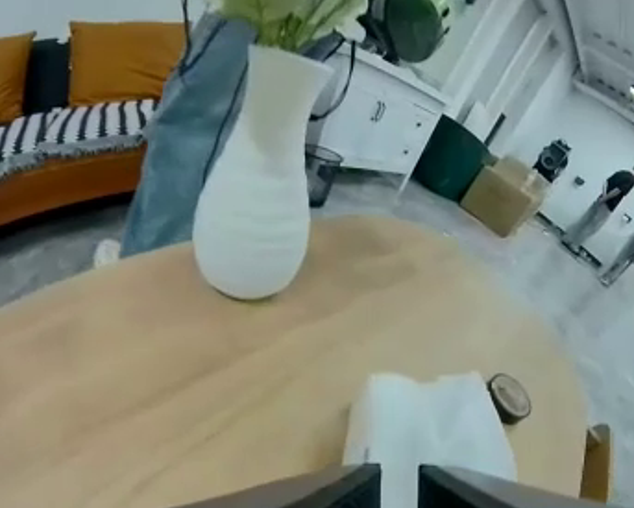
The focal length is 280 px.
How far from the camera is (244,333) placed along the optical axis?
0.236 m

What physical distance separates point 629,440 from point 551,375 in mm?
1419

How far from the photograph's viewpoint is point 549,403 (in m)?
0.225

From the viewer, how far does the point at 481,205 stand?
2.366 meters

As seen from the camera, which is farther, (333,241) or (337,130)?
(337,130)

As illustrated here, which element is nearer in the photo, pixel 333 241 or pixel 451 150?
pixel 333 241

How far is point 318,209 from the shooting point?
153.6cm

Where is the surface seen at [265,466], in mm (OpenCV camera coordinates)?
(-42, 132, 150)

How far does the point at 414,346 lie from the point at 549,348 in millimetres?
268

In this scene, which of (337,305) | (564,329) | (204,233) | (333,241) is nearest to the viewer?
(204,233)

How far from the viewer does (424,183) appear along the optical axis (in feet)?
8.692

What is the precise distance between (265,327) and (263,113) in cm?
16.5

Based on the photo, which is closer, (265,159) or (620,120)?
(265,159)

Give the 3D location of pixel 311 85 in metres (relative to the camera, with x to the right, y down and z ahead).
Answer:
(-0.008, -0.111, 0.184)

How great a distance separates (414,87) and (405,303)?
1764mm

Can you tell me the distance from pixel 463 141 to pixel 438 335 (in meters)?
2.432

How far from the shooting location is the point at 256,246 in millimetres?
235

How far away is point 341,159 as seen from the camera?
148.2cm

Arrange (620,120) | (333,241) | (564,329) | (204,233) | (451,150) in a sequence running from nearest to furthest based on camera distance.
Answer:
(204,233) → (333,241) → (564,329) → (451,150) → (620,120)

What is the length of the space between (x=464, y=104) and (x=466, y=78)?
0.765 meters

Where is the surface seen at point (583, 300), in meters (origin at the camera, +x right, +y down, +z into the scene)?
(2.403, 0.284, 1.794)

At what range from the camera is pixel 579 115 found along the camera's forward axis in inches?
135.30

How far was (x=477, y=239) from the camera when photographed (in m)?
1.960
